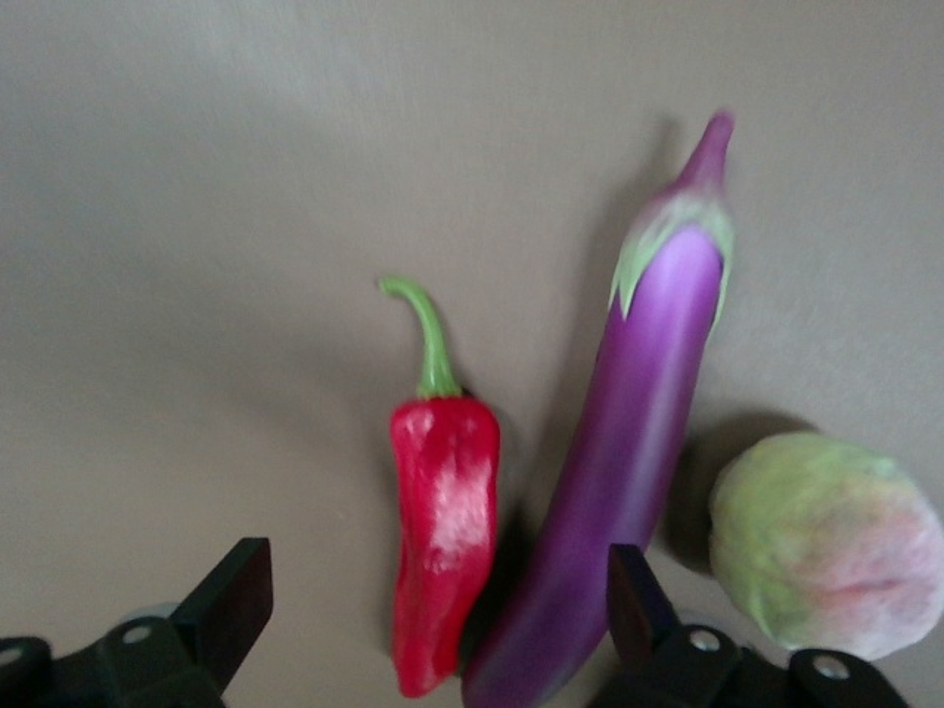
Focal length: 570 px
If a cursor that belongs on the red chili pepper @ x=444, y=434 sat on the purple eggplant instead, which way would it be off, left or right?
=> Right
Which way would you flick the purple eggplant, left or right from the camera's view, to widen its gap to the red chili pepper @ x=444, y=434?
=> Right
